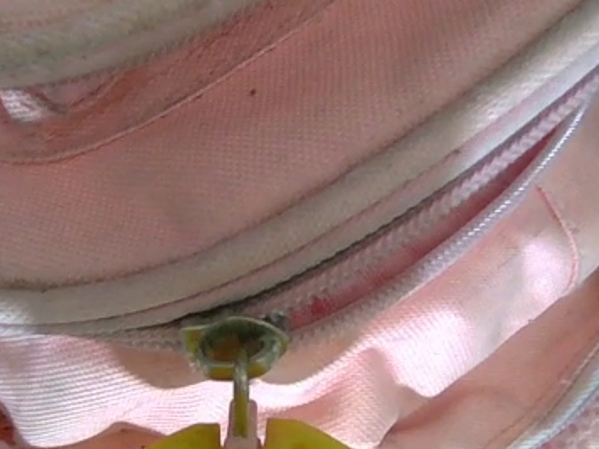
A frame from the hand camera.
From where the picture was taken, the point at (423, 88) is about 9.4 cm away.
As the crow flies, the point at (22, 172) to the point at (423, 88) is 6.0 cm.
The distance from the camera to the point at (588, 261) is 14.3 cm.
